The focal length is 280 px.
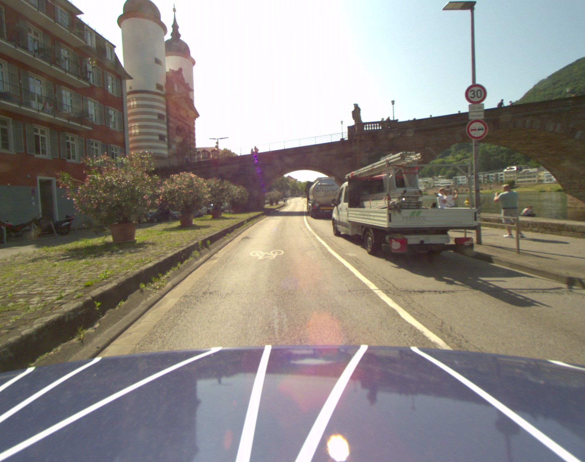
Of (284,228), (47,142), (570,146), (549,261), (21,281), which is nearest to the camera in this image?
(21,281)

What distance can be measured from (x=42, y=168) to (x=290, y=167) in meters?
23.2

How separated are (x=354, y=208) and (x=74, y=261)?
26.8 ft

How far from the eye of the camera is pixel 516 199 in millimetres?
9485

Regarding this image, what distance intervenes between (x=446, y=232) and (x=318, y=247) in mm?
4529

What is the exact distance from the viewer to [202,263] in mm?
7660

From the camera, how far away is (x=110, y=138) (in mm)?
25413

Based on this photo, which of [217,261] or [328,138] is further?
[328,138]

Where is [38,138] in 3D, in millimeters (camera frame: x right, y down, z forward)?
(-18290, -6622, 18331)

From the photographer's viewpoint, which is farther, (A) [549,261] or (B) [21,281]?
(A) [549,261]

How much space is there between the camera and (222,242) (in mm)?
10831

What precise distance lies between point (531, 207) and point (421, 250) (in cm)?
1857

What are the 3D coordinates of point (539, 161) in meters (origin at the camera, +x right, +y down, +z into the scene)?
(31.42, -9.06, 38.74)

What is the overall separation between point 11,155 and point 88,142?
6855 mm

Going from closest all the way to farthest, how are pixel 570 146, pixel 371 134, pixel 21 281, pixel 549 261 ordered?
1. pixel 21 281
2. pixel 549 261
3. pixel 371 134
4. pixel 570 146

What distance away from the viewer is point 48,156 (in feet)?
62.8

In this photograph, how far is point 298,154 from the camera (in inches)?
1298

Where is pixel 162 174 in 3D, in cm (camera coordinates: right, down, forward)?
(-1572, -670, 3229)

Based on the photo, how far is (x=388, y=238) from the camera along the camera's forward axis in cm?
665

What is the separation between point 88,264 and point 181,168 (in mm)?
30672

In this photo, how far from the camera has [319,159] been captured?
33.0 meters

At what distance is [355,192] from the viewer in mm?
9695

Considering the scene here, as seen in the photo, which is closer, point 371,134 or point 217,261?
point 217,261
